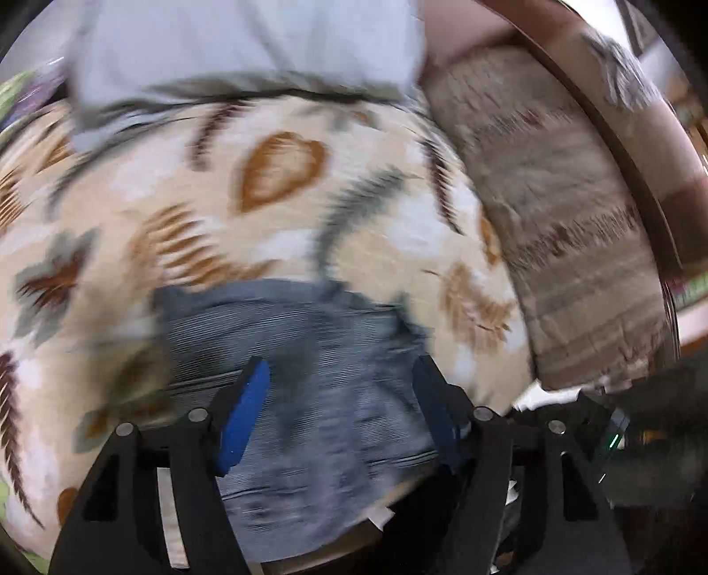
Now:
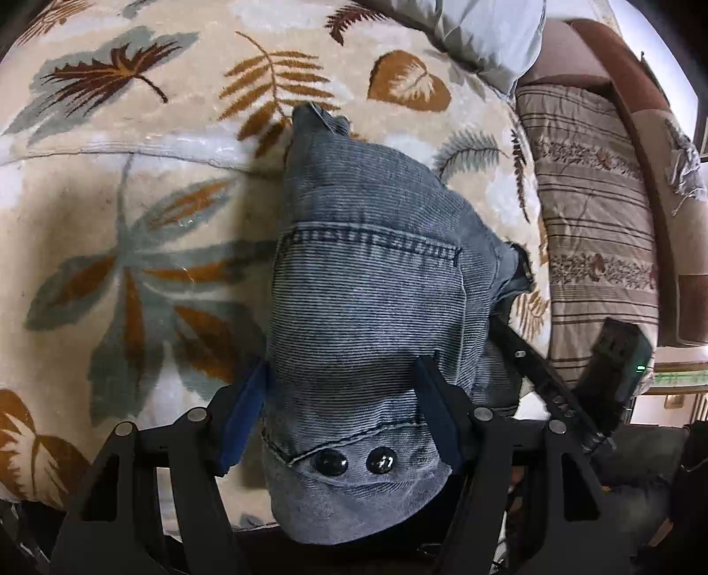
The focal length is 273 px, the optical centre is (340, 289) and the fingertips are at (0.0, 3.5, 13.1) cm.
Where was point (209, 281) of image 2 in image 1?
[156, 412]
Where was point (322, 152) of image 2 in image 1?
[169, 336]
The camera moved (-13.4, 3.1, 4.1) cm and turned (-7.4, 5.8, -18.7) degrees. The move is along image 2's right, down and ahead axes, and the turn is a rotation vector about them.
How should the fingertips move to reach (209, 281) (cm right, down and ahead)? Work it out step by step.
Match in image 1: (156, 412)
Lens distortion: too large to triangulate
Depth ≈ 13.5 cm
Right of the camera ≈ -7.1 cm
Down from the camera ≈ -0.4 cm
From the fingertips = (right, down, depth) - fingertips = (-7.1, -0.4, 13.5) - (0.0, 3.5, 13.1) = (-7.1, -3.9, 0.4) cm
Between the fingers? no
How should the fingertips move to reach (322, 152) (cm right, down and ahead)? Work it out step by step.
Match in image 1: (169, 336)
Lens distortion: too large to triangulate
Depth ≈ 11.2 cm
Right of the camera ≈ -0.8 cm
Down from the camera ≈ -6.2 cm
From the fingertips = (right, down, depth) - fingertips = (-0.8, -6.2, 11.2) - (0.0, 3.5, 13.1) = (-0.8, -9.7, -1.9) cm
Between the fingers? no
